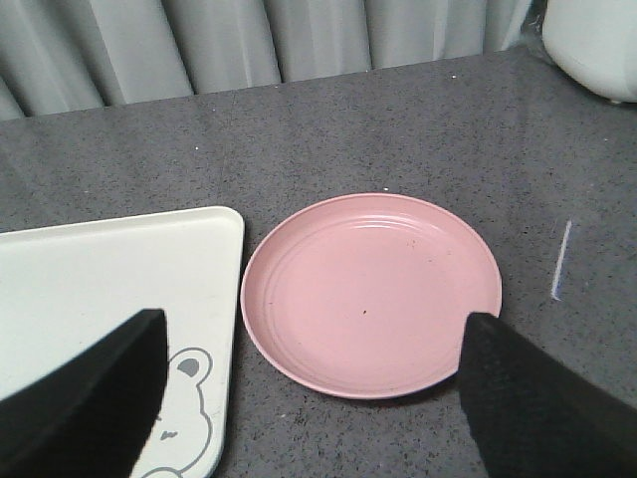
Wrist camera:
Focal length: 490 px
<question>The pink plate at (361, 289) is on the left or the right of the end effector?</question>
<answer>Right.</answer>
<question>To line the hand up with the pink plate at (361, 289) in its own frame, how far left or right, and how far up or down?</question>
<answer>Right: 3.8 centimeters / down: 12.4 centimeters.</answer>
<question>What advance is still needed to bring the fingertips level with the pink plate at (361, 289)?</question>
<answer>25.7 centimeters.</answer>
